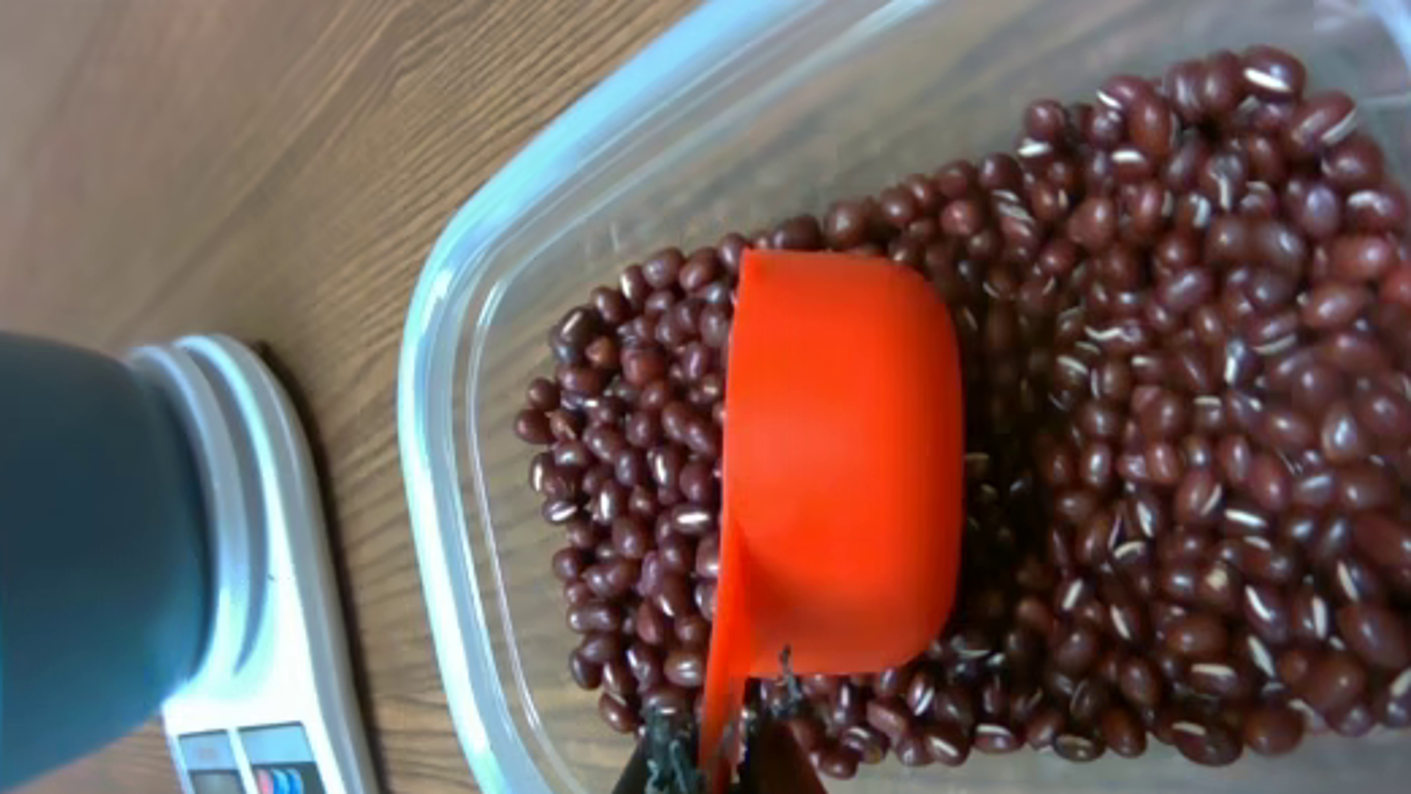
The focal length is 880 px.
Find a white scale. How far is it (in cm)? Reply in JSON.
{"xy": [266, 733], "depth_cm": 33.2}
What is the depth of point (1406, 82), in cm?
12.0
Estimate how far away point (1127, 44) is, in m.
0.144
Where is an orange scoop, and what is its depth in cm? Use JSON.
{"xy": [843, 367], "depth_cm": 11.1}
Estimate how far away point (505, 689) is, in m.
0.151
